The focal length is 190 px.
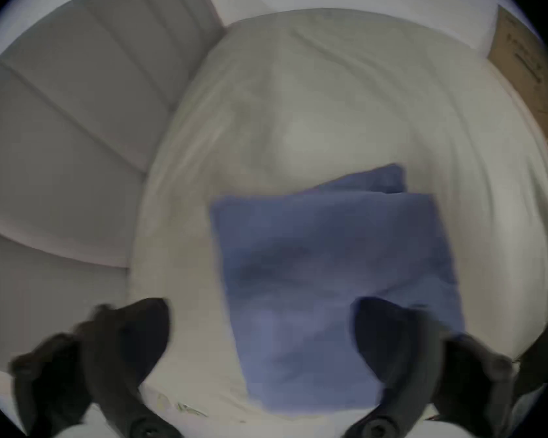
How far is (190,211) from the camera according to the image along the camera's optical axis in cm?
22.3

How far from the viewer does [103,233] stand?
181 mm

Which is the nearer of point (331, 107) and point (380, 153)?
point (380, 153)

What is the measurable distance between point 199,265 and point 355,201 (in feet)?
0.60

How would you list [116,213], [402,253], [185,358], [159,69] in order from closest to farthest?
1. [402,253]
2. [185,358]
3. [116,213]
4. [159,69]

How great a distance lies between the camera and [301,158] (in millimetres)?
209

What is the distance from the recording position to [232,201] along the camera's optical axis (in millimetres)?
211

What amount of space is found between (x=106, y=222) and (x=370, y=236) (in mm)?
322

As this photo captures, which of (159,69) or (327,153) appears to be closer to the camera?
(327,153)

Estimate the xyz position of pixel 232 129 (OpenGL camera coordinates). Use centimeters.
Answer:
(-5.9, 13.2, -24.7)

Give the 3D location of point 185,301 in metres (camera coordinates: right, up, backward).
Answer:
(-0.104, -0.100, -0.193)

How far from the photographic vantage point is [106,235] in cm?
18.7

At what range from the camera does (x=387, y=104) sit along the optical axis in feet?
0.68

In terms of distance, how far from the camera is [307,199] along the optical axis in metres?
0.19

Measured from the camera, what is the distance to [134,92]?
0.671 ft

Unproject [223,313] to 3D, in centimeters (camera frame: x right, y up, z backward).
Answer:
(-5.3, -10.3, -18.0)

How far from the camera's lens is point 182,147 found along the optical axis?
26.2 cm

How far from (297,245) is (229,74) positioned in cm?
37.0

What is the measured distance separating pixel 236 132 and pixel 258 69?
0.594 ft

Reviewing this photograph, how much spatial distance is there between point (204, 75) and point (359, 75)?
33.9 centimetres

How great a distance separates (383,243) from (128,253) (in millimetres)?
331

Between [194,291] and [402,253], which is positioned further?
[194,291]

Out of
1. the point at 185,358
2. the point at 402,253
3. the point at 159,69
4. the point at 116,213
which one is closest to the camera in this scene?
the point at 402,253
